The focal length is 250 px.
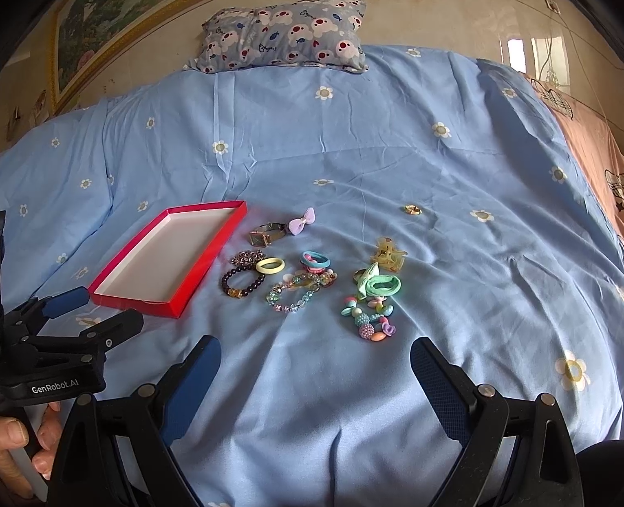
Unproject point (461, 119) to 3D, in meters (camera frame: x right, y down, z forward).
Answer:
(0.388, -0.360, 0.504)

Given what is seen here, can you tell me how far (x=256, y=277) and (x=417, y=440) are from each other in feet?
0.840

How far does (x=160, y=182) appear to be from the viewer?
675mm

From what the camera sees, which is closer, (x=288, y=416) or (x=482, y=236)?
(x=288, y=416)

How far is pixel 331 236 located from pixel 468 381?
30.4cm

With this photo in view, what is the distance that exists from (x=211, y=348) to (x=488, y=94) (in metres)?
0.847

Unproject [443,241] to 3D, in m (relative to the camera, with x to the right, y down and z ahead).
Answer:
(0.178, -0.018, 0.306)

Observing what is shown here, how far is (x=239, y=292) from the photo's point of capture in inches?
10.87

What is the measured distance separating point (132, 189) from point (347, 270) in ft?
2.748

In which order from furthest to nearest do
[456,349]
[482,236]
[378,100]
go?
[378,100], [482,236], [456,349]

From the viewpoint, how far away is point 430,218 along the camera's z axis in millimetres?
360

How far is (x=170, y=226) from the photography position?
0.490 metres

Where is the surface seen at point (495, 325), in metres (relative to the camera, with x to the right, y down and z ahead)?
(0.172, 0.064, 0.182)

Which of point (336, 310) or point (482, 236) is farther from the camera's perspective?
point (482, 236)

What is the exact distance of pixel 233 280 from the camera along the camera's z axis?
1.025 feet

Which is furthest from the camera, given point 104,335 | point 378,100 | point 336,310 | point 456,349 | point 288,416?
point 378,100

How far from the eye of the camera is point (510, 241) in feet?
0.937

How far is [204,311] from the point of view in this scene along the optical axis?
262 millimetres

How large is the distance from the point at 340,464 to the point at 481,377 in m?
0.128

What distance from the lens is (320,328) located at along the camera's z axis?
22.1 centimetres

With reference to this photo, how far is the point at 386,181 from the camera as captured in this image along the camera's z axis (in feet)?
1.641

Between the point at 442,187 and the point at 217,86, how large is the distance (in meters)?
0.680

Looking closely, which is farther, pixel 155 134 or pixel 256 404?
pixel 155 134
